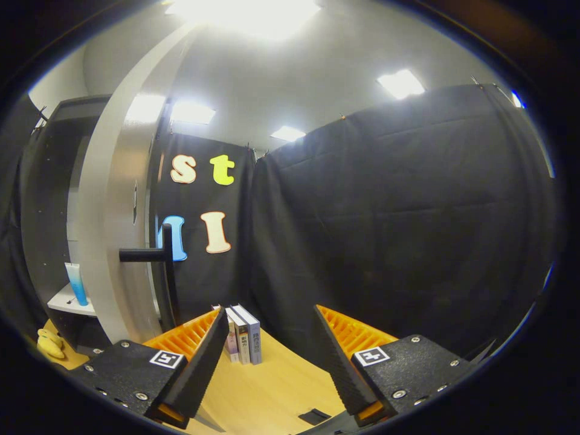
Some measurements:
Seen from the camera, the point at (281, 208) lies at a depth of 1.30 m.
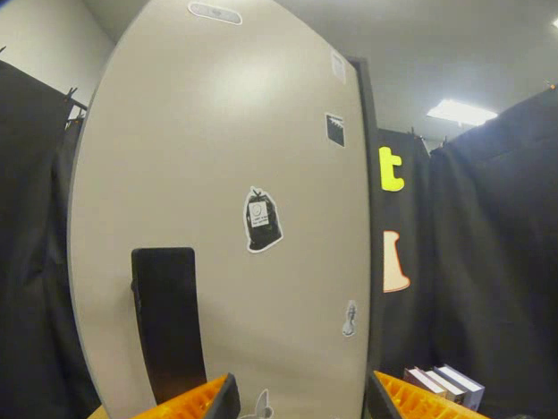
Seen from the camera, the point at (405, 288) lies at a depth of 1.20 m.
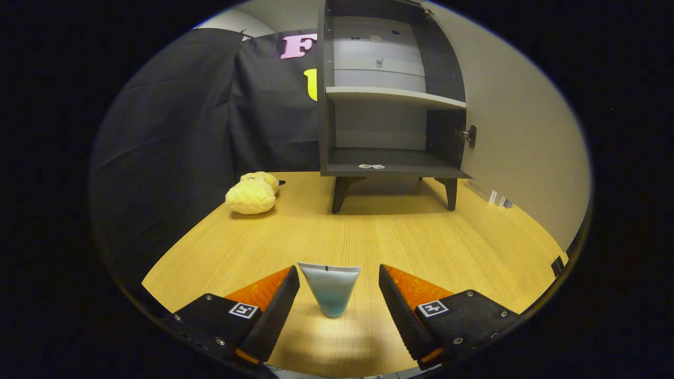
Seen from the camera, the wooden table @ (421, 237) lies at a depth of 0.32 m.
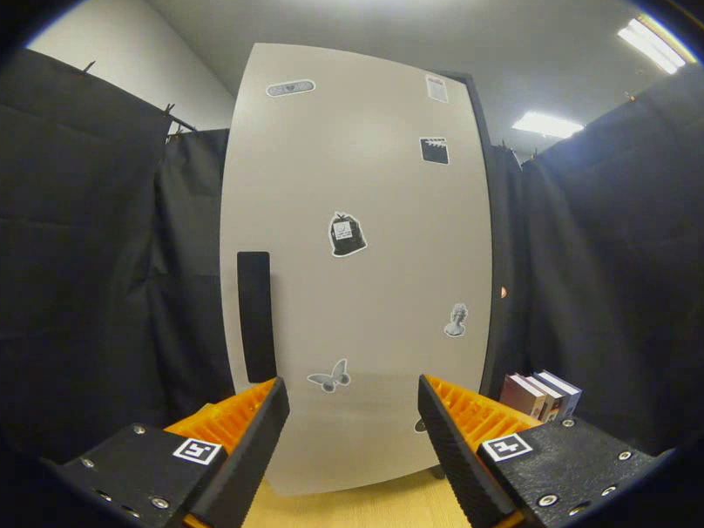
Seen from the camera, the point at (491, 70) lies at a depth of 1.62 m.
